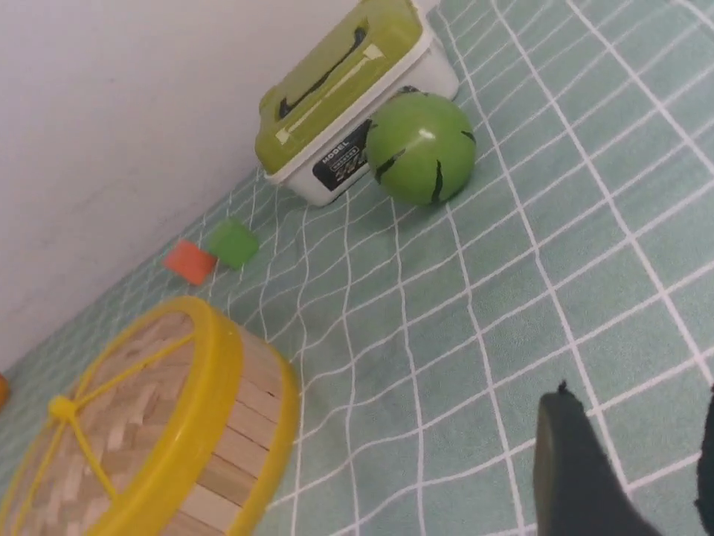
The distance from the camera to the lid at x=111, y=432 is 42.1 centimeters.
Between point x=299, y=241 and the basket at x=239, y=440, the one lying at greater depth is point x=299, y=241.
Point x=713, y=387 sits 26.5 centimeters from the camera.
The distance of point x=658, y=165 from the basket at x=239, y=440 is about 28.9 centimeters.
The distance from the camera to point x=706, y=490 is 10.6 centimeters.
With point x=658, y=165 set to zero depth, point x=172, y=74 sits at 44.9 centimeters.
